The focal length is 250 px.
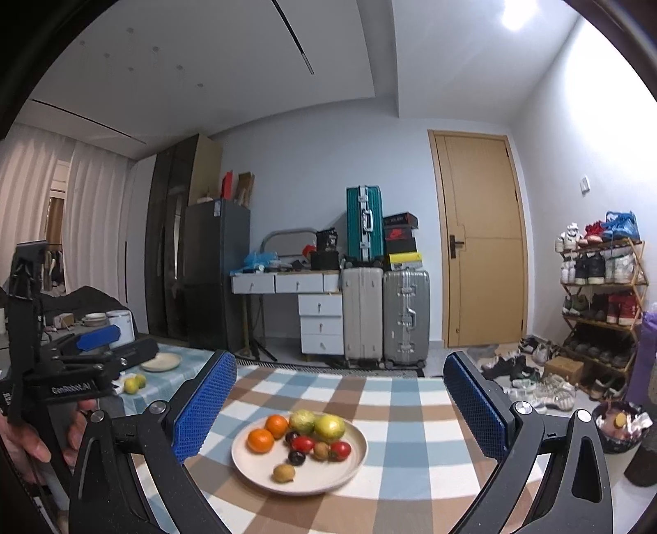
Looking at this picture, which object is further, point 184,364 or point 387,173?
point 387,173

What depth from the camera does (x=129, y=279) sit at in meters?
2.506

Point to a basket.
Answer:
[620, 427]

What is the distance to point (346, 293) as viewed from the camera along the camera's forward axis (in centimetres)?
220.1

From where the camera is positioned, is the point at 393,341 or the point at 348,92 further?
the point at 348,92

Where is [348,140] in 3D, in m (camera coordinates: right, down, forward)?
(0.093, -1.733, 2.695)

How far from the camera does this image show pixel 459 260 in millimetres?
2505

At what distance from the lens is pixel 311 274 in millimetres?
2297

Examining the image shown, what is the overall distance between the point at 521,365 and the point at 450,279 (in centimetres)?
129.0

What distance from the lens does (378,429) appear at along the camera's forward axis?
0.402 metres

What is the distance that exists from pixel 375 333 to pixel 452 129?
2662mm

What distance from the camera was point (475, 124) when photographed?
2.464 meters

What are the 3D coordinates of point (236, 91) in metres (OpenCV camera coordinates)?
(-1.183, -2.199, 2.072)

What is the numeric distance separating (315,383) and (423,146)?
293.0cm

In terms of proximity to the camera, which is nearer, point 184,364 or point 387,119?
point 184,364

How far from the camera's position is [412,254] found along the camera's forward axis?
2.220 meters

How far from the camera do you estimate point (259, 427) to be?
0.373 metres

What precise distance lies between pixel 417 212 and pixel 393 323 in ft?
4.223

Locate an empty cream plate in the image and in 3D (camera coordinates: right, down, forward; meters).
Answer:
[161, 362], at (-0.786, 0.346, 0.862)
